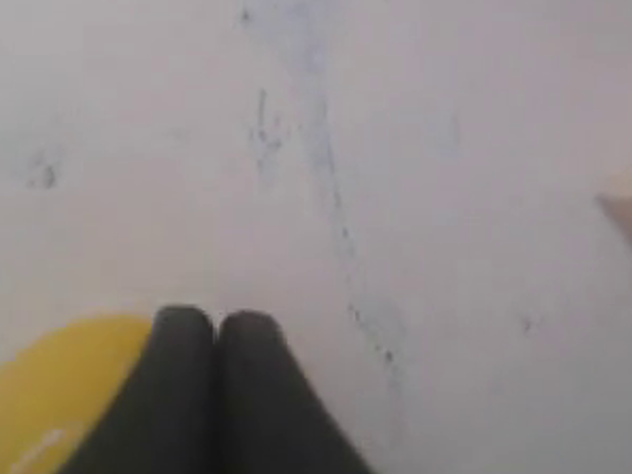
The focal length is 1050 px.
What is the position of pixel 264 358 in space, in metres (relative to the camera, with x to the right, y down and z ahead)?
(-0.005, 0.012, 0.105)

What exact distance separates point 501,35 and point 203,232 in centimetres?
7.6

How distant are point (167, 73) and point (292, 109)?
0.091ft

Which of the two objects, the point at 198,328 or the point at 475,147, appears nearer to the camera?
the point at 198,328

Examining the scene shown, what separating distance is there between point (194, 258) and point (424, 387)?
5.5cm

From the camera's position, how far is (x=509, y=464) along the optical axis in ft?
0.756

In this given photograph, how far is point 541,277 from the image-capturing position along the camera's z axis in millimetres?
229

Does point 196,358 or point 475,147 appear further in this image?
point 475,147

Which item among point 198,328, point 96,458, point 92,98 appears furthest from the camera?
point 92,98

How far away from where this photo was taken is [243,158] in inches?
8.68

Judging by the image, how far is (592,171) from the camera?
22.8 cm

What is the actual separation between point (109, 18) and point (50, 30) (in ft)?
0.042

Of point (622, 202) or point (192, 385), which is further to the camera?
point (622, 202)

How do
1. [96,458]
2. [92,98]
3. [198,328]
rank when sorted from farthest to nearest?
[92,98] → [198,328] → [96,458]

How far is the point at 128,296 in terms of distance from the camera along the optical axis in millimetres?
220

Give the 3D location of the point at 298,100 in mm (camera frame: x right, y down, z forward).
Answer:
(-3, -29, 221)

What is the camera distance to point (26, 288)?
21.7 cm

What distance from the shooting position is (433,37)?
22.3 cm

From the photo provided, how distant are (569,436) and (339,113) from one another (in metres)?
0.082

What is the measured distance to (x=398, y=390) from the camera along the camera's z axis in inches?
8.94

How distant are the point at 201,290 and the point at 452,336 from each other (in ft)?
0.175

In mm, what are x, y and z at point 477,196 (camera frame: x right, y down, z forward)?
(34, -9, 226)

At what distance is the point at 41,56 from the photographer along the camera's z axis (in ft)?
0.703
